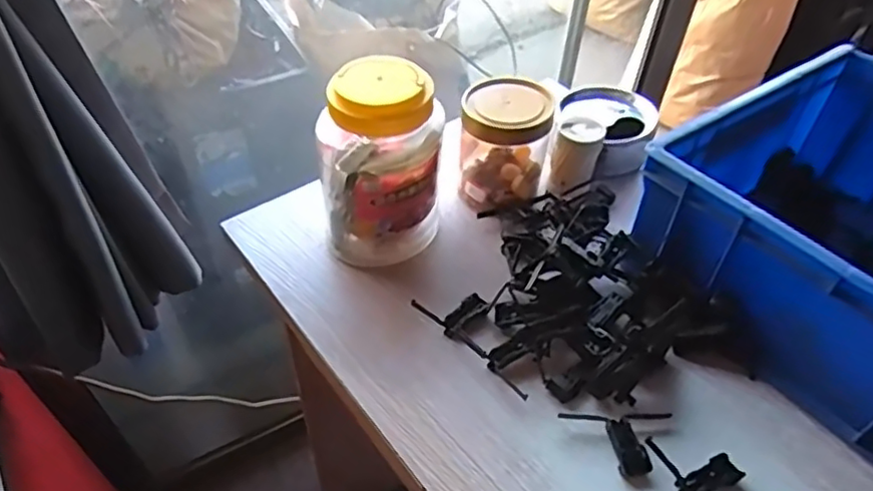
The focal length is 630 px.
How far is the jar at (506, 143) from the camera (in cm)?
62.7
